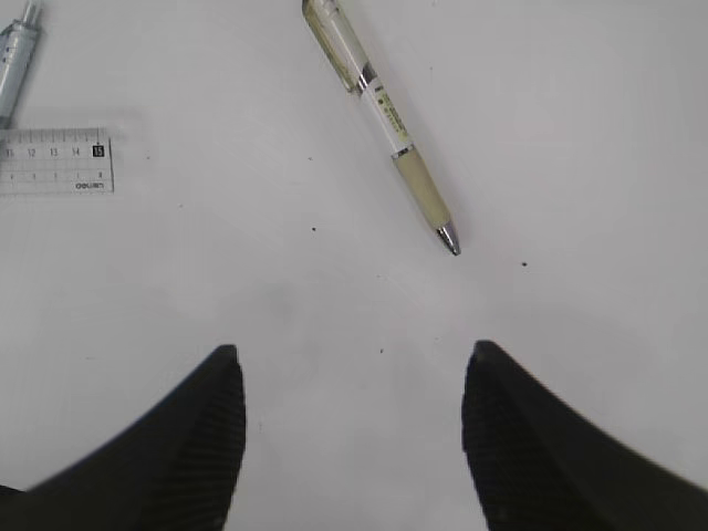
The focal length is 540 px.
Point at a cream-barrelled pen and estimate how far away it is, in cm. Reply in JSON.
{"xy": [330, 27], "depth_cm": 23.4}
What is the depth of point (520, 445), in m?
0.086
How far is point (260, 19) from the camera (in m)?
0.244
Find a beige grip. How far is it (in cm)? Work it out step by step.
Location: (412, 165)
Edges: (404, 154), (445, 225)
Apparent size = √((445 - 404)² + (225 - 154)²) = 82 px
True size ≈ 3.7 cm
Depth = focal length × true size / apparent size = 540 × 3.7 / 82 = 24.4 cm
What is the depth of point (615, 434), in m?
0.269
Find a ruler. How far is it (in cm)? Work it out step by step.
Location: (42, 160)
Edges: (56, 130), (57, 194)
Apparent size = √((57 - 56)² + (194 - 130)²) = 64 px
True size ≈ 2.8 cm
Depth = focal length × true size / apparent size = 540 × 2.8 / 64 = 23.6 cm
